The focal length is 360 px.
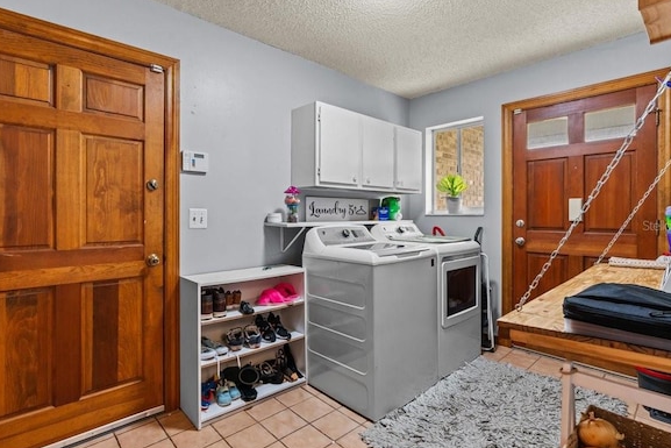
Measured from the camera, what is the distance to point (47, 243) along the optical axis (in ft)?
5.83

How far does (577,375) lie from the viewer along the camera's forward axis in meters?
1.09

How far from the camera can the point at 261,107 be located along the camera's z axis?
8.51 ft

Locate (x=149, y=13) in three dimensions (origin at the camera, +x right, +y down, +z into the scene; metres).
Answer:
(-1.09, -1.23, 2.08)

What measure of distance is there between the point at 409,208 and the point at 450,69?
55.5 inches

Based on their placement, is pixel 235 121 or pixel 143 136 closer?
pixel 143 136

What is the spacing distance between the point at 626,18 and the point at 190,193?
3.02m

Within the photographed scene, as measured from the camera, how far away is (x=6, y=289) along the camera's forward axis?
166 cm

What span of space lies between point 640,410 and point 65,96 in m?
3.60

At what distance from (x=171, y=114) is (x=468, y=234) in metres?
2.72

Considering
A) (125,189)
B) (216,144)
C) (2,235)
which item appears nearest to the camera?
(2,235)

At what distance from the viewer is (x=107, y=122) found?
6.35ft

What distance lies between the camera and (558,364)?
2.80m

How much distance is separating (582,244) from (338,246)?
196 centimetres

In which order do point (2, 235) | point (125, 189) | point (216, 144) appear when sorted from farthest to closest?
point (216, 144) → point (125, 189) → point (2, 235)

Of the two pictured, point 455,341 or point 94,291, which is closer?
point 94,291

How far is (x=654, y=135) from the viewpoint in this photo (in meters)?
2.55

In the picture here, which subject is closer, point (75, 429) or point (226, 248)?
point (75, 429)

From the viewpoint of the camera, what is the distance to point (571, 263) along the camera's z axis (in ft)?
9.51

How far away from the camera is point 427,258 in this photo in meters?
2.44

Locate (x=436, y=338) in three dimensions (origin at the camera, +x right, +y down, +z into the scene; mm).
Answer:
(703, 794, 2497)

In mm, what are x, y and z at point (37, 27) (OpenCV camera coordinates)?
(-1455, -960, 1719)

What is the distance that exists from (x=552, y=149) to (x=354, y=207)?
1.72 m
